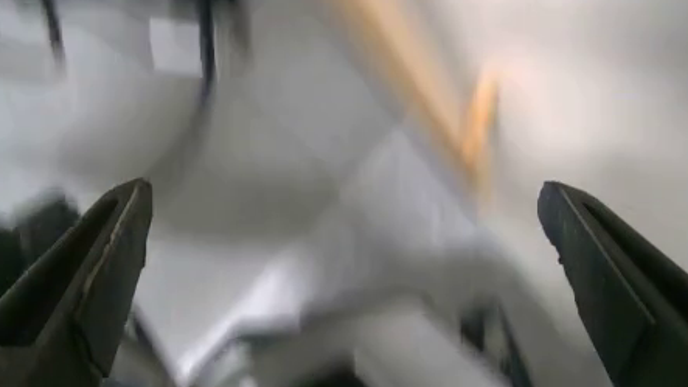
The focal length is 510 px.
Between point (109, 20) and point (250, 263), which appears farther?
point (250, 263)

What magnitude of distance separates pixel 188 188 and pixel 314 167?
0.243 m

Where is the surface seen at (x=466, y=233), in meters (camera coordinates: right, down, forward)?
(0.197, 0.066, 0.837)

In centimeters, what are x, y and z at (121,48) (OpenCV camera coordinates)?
(-28.9, -18.8, 64.5)

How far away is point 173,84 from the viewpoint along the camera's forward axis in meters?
0.717

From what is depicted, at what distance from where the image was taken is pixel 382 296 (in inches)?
33.61

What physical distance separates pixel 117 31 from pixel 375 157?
1.708 ft

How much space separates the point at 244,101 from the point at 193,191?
168mm

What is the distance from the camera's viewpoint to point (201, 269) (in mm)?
896

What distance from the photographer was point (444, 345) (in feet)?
1.995

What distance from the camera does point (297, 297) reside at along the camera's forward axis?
942mm

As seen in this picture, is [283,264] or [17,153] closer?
[17,153]

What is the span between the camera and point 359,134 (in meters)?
0.971

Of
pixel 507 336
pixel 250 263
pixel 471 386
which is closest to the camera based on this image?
pixel 471 386

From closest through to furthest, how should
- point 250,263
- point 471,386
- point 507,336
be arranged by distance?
1. point 471,386
2. point 507,336
3. point 250,263

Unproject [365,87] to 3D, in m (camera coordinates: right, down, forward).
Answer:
(0.037, -0.191, 0.929)

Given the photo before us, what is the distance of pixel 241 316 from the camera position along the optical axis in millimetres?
978

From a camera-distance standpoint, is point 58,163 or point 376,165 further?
point 376,165

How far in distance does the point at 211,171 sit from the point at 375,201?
309mm

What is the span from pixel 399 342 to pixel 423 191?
0.360m

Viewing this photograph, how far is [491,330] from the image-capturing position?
2.469ft

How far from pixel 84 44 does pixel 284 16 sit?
0.289 meters

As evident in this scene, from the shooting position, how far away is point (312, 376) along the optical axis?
2.086 ft
